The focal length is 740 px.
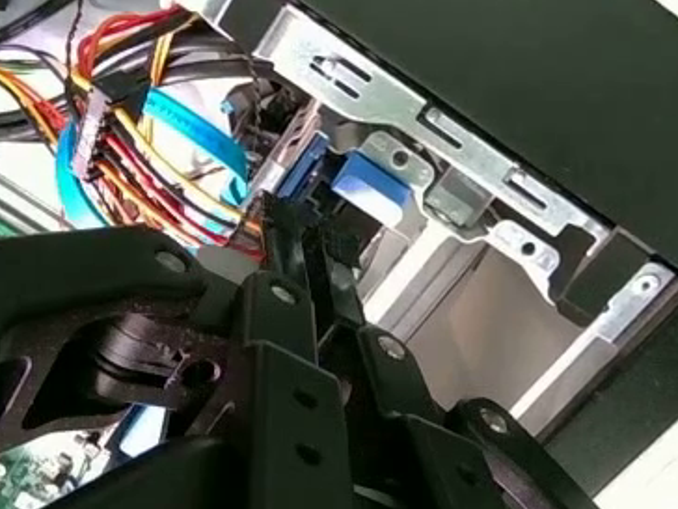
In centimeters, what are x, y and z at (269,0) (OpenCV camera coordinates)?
(-1.4, -5.0, 14.8)

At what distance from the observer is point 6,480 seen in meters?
0.362

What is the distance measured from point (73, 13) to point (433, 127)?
0.695 ft

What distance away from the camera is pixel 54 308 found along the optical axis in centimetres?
8.8

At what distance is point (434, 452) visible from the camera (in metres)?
0.097

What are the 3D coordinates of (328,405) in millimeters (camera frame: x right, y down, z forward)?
(-1, 19, 93)

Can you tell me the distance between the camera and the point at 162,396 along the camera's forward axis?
109 mm

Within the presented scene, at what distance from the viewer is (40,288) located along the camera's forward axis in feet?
0.291

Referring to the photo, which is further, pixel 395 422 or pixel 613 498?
pixel 613 498

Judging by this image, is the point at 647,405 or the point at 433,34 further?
the point at 647,405

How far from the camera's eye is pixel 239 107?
0.984ft

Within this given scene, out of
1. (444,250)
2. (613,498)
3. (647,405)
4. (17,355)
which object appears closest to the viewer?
(17,355)

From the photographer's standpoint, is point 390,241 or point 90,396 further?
point 390,241

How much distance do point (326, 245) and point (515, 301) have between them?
0.397 feet

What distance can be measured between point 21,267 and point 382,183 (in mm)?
94

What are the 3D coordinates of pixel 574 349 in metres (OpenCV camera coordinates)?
(0.053, 0.022, 0.173)

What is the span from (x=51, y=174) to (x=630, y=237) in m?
0.252

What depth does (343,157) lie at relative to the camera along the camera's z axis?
173 millimetres

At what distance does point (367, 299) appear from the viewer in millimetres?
185

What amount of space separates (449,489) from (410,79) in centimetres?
8.6

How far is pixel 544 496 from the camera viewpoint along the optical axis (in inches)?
4.32

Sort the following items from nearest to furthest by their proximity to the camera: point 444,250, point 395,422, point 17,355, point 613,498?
point 17,355 < point 395,422 < point 444,250 < point 613,498

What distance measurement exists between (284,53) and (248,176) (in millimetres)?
77
